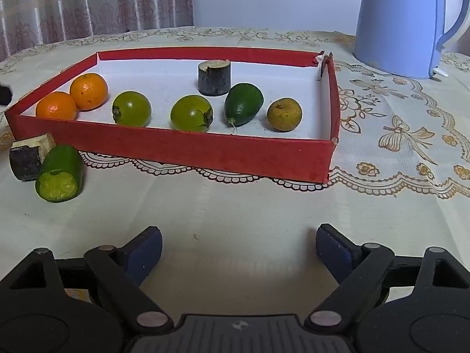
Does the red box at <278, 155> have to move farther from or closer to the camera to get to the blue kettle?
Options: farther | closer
farther
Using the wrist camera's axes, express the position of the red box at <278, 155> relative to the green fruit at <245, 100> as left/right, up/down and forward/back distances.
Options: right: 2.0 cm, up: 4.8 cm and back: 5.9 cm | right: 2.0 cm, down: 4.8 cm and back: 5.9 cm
right: 2.0 cm, down: 4.8 cm and back: 5.9 cm
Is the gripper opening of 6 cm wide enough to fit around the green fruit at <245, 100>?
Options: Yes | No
Yes
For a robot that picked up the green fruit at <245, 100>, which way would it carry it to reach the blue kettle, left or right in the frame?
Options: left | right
right
